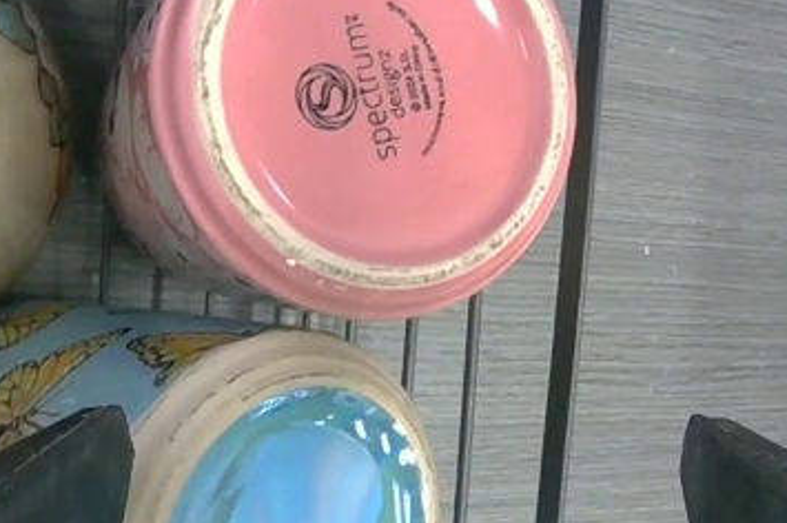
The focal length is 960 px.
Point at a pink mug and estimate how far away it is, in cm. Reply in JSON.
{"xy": [344, 100], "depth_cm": 17.5}
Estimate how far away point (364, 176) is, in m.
0.176
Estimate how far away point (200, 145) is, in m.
0.162
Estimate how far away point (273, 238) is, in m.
0.167
